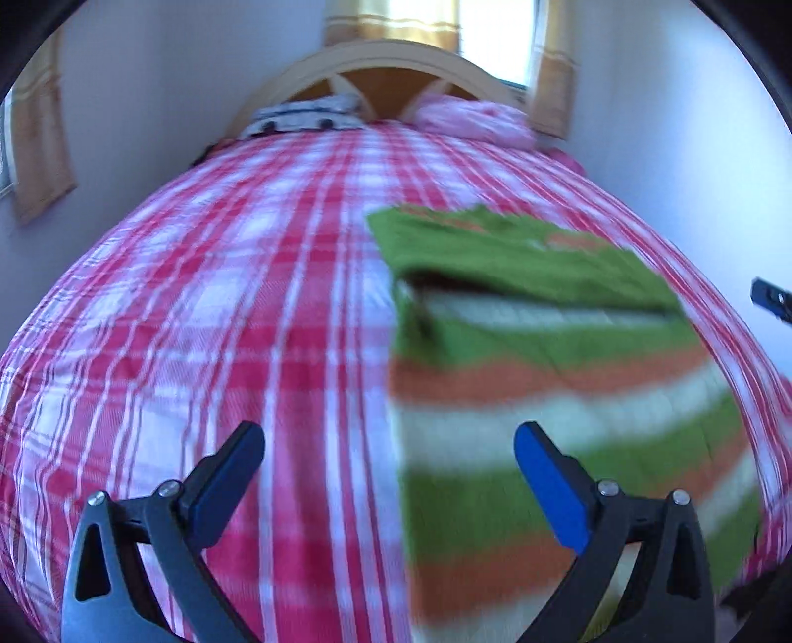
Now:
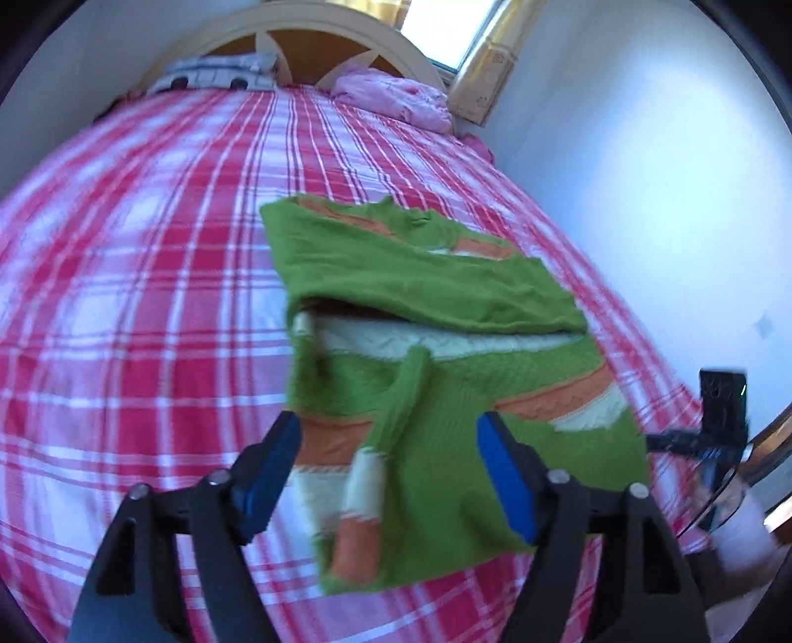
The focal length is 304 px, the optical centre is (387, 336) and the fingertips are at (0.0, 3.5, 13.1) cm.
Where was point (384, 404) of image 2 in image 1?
[481, 358]
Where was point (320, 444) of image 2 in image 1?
[419, 385]
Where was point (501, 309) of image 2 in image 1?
[593, 288]
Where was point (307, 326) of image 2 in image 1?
[411, 296]
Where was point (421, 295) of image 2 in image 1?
[516, 273]
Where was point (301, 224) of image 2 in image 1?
[402, 225]
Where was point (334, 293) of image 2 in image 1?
[436, 268]
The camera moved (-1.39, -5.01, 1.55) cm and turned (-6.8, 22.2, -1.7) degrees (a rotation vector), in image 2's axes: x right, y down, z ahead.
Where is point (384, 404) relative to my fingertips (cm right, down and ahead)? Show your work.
In image 1: (481, 358)
Lens distortion: small
Corrected for the turn = (481, 358) rotated by (6.8, -22.2, 1.7) degrees = (360, 322)
Disparity in y = 322 - 404 = -82 px
Pixels from centre = 322 - 336 = -14 px
Depth = (focal length * move down - pixels from centre * move ahead) / disparity = (304 * (-5.01) - (-14) * 1.55) / (-82) = (-1523.04 - (-21.7)) / (-82) = -1501.34 / (-82) = 18.3 cm
Right of the camera = (x - centre x) * depth / focal length = (384 - 387) * 18.3 / 304 = -0.2 cm
Down from the camera = (y - centre y) * depth / focal length = (404 - 336) * 18.3 / 304 = 4.1 cm
From the fingertips = (right, down, depth) - fingertips = (-0.2, 4.1, 18.3) - (0.0, 3.5, 13.1) = (-0.2, 0.6, 5.2) cm
Between the fingers? no
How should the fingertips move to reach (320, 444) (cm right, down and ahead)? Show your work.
In image 1: (419, 385)
Lens distortion: small
Corrected for the turn = (419, 385) rotated by (6.8, -22.2, 1.7) degrees = (298, 348)
Disparity in y = 348 - 444 = -96 px
Pixels from centre = 348 - 336 = 12 px
Depth = (focal length * move down - pixels from centre * move ahead) / disparity = (304 * (-5.01) - 12 * 1.55) / (-96) = (-1523.04 - 18.6) / (-96) = -1541.64 / (-96) = 16.1 cm
Right of the camera ≈ -3.8 cm
Down from the camera ≈ 6.0 cm
From the fingertips = (right, down, depth) - fingertips = (-3.8, 6.0, 16.1) - (0.0, 3.5, 13.1) = (-3.8, 2.5, 3.0) cm
Between the fingers? no
